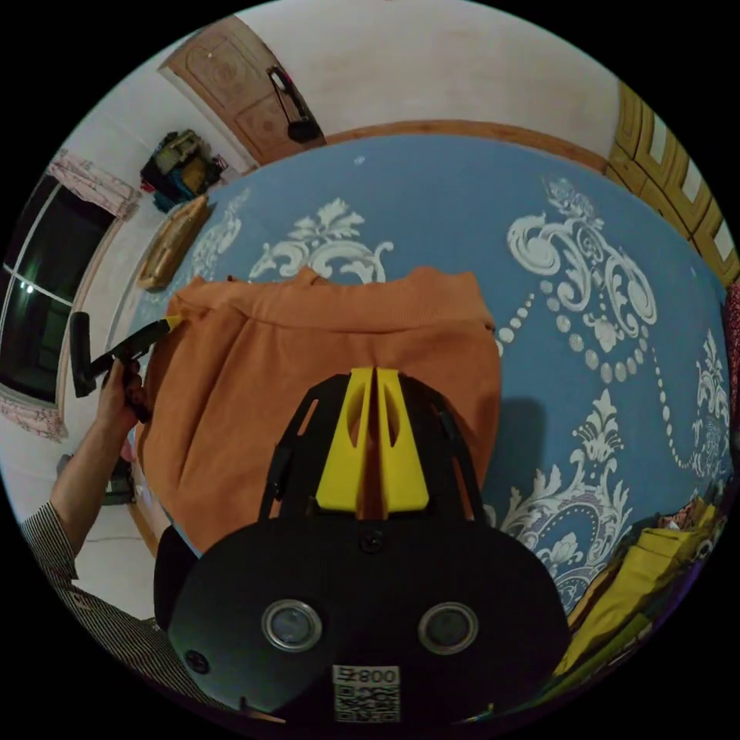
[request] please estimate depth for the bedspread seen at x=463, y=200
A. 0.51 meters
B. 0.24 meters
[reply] B
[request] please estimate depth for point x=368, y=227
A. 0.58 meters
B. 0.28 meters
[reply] B
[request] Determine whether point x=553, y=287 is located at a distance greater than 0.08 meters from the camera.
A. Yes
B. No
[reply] A
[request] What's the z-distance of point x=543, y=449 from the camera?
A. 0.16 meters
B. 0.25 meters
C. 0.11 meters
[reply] A
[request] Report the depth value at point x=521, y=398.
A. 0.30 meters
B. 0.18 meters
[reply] B
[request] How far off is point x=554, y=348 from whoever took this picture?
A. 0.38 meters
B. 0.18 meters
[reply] B
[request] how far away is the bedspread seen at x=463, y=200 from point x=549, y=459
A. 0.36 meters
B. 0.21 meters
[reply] A
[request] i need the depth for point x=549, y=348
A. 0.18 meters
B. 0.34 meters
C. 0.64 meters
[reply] A
